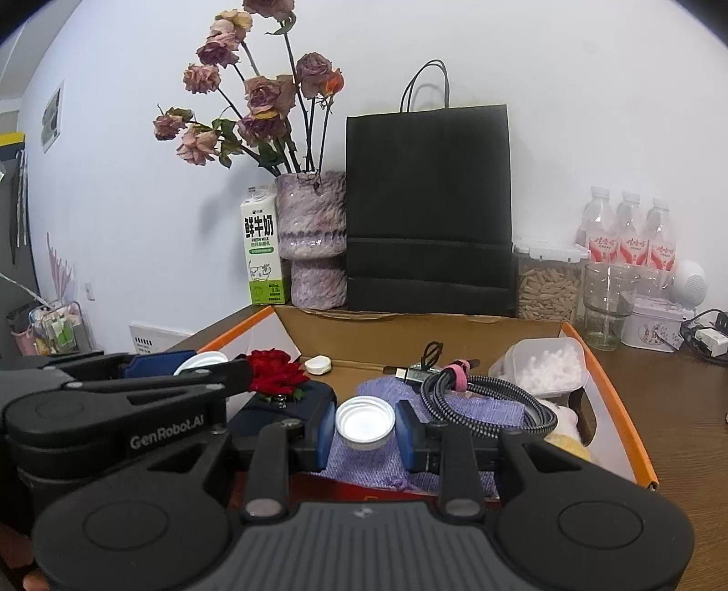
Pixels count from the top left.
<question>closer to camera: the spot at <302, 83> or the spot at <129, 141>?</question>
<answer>the spot at <302, 83></answer>
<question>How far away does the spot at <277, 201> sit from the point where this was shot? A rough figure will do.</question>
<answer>21 inches</answer>
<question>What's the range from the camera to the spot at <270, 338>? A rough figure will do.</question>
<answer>15 inches</answer>
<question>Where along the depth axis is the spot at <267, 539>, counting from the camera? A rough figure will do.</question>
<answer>2 inches</answer>
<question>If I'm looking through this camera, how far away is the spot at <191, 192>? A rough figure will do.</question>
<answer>30 inches</answer>
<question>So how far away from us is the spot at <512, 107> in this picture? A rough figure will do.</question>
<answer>17 inches</answer>
